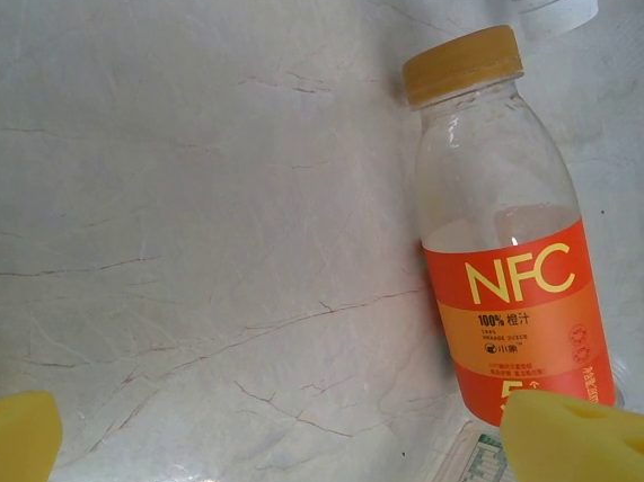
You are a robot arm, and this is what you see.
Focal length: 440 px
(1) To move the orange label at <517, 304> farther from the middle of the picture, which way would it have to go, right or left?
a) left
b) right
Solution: b
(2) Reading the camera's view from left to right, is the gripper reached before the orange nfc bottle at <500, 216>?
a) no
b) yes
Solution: b
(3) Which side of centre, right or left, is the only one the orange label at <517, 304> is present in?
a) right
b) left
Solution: a
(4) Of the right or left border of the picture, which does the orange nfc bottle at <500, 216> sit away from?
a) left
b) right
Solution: a
